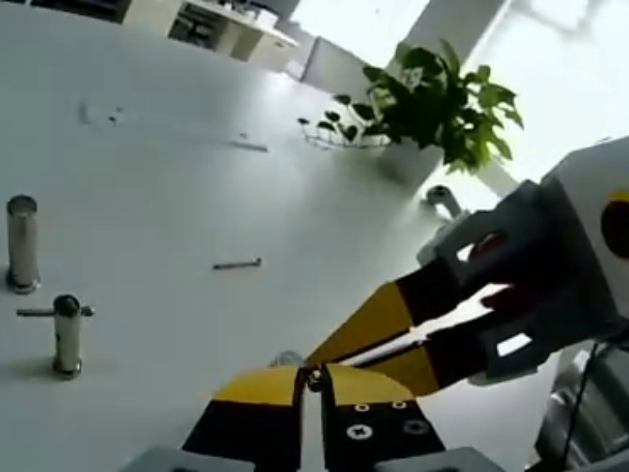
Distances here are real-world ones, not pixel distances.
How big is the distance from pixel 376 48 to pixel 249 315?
11.545ft

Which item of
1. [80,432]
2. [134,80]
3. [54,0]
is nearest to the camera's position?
[80,432]

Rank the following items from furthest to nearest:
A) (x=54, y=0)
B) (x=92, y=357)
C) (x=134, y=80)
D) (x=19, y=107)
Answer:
1. (x=54, y=0)
2. (x=134, y=80)
3. (x=19, y=107)
4. (x=92, y=357)

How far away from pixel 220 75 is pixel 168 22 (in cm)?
211.8

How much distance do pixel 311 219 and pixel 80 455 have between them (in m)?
0.379

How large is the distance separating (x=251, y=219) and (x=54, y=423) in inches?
11.42

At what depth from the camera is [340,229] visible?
482mm

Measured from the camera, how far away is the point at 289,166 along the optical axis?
0.559 metres

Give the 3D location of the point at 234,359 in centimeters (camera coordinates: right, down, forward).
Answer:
(-5.6, 8.8, 23.9)

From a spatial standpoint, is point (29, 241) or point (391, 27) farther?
point (391, 27)

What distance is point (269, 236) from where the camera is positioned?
15.03 inches

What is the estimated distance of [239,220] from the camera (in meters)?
0.374

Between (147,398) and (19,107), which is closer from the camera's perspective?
(147,398)

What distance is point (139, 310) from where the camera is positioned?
0.223 meters

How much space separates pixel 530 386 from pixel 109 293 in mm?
521

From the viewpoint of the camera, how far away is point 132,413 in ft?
0.547

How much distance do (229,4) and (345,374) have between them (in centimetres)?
400.3

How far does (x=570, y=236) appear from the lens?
12.4 cm

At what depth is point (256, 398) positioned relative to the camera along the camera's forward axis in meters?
0.090

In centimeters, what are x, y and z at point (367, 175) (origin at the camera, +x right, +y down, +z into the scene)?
(11.4, -12.8, 74.7)

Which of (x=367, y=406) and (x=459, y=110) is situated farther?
(x=459, y=110)

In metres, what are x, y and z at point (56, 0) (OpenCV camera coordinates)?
(-3.185, -2.825, 2.809)

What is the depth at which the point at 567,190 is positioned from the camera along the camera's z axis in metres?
0.117
